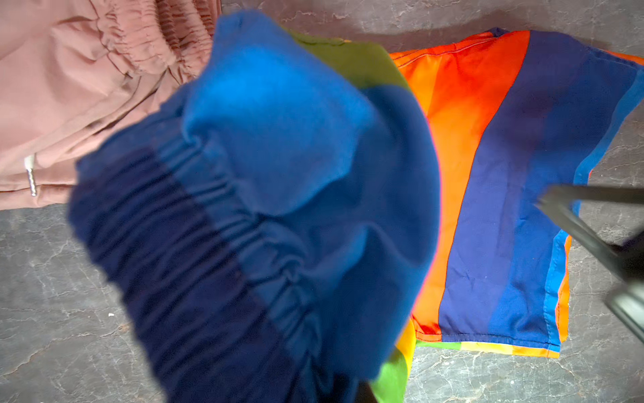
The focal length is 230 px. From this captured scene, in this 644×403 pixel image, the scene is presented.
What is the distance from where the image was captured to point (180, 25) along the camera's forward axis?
0.175 m

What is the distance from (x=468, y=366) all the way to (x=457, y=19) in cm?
39.4

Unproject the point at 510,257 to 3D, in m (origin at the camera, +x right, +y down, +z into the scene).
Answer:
(0.186, 0.053, 0.221)

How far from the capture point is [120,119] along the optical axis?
0.180 m

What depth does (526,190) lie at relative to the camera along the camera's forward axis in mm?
211

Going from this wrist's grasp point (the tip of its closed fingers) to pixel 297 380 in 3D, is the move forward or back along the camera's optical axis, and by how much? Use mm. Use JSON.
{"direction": "back", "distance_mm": 30}

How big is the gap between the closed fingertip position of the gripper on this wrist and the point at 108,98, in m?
0.208

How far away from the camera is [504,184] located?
21.1 cm

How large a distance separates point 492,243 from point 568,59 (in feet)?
0.545

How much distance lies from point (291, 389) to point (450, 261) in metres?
0.222

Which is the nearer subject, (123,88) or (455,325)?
(123,88)

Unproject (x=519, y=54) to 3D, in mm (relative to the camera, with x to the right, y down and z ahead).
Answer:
(185, -125, 209)

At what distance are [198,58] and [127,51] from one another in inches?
1.84

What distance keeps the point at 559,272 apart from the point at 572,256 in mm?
122

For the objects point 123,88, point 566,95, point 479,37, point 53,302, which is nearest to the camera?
point 123,88

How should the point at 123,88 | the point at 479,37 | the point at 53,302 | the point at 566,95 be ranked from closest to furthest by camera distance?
the point at 123,88, the point at 566,95, the point at 479,37, the point at 53,302

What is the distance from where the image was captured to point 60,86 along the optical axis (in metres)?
0.150

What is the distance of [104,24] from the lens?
5.78 inches

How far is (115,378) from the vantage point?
0.864 feet

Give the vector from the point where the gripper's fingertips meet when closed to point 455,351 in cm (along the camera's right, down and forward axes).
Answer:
(18.1, 13.7, 20.5)

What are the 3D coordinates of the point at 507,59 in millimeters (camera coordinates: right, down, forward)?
(175, -123, 210)

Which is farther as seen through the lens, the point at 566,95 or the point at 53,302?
the point at 53,302

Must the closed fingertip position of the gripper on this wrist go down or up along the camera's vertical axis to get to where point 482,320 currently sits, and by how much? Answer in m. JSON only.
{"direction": "down", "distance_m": 0.069}

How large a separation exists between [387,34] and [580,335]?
17.86 inches

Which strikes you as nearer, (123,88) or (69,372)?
(123,88)

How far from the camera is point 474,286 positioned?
0.231 metres

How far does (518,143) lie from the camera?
20.8cm
